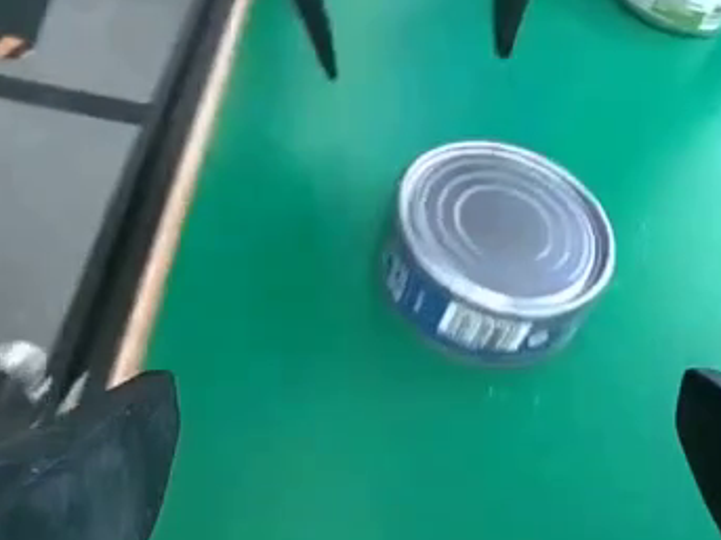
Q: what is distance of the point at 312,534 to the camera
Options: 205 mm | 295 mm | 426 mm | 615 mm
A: 205 mm
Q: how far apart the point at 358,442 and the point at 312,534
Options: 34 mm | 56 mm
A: 34 mm
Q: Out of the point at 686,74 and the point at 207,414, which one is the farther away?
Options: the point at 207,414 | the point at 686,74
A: the point at 686,74
